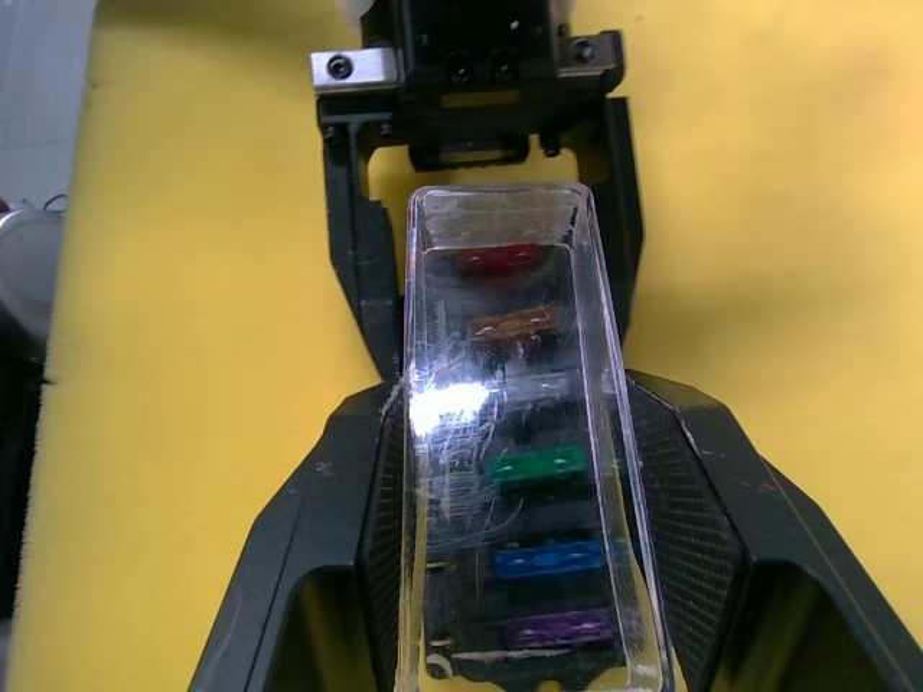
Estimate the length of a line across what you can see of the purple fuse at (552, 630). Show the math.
Real size ~ 1.5 cm
Edge pixels: (508, 636), (611, 623)
Apparent size = sqrt((611 - 508)**2 + (636 - 623)**2) = 104 px
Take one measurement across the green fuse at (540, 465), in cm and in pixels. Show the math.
Real size ~ 1.6 cm
Edge pixels: (486, 473), (585, 459)
Apparent size = sqrt((585 - 486)**2 + (473 - 459)**2) = 100 px
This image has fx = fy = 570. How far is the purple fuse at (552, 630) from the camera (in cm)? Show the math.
Depth = focal length * real size / apparent size = 570 * 1.5 / 104 = 8.2 cm
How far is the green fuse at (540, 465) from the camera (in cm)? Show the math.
Depth = focal length * real size / apparent size = 570 * 1.6 / 100 = 9.1 cm
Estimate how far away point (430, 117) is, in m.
0.136
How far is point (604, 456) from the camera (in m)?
0.092
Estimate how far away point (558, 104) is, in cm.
13.5
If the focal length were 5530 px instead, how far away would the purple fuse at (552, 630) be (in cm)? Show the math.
Depth = focal length * real size / apparent size = 5530 * 1.5 / 104 = 79.8 cm
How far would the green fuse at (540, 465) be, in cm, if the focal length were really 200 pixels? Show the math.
Depth = focal length * real size / apparent size = 200 * 1.6 / 100 = 3.2 cm
